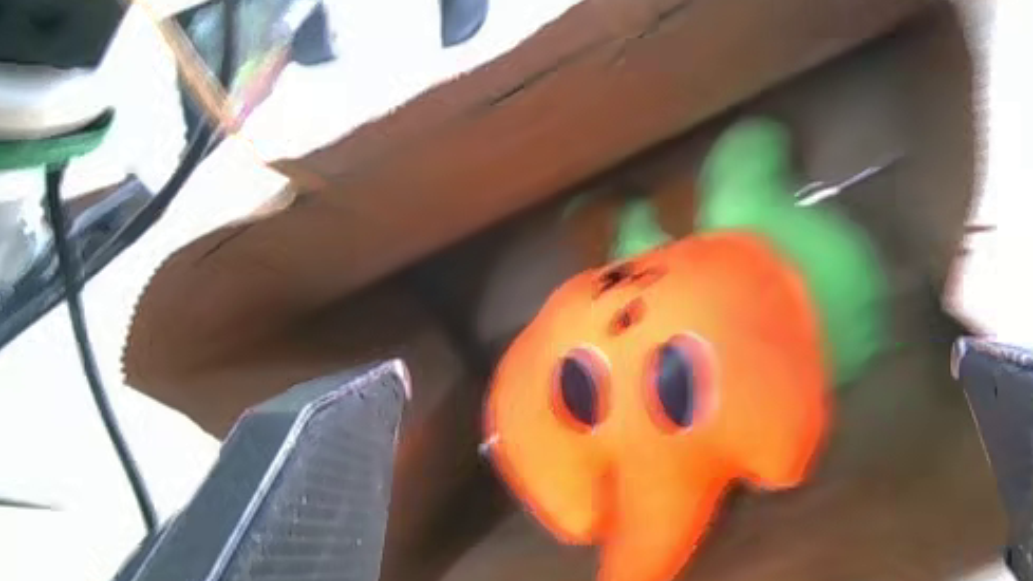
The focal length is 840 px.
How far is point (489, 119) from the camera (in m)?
0.170
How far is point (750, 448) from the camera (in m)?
0.189
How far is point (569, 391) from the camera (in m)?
0.203
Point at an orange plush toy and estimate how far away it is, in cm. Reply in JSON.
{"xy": [674, 377], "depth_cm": 18.9}
